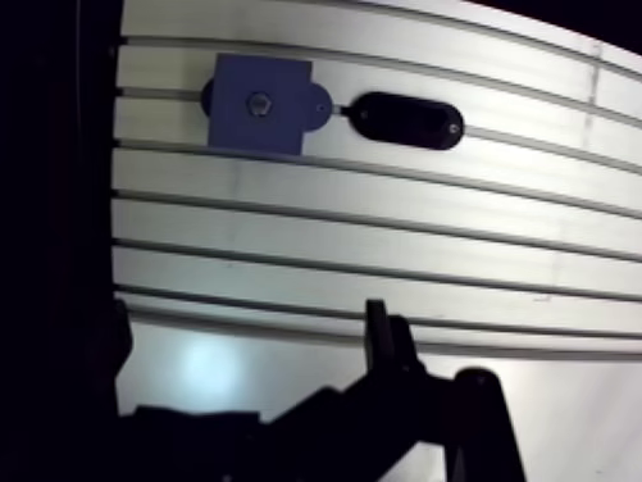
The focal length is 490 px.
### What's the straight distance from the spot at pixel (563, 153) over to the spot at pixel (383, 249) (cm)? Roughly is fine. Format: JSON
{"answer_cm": 21}

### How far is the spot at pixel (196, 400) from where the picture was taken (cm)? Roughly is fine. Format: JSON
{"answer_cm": 51}

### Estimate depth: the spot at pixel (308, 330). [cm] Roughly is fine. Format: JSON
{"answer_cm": 50}

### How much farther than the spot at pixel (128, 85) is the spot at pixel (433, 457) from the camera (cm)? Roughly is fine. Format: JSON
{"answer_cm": 12}

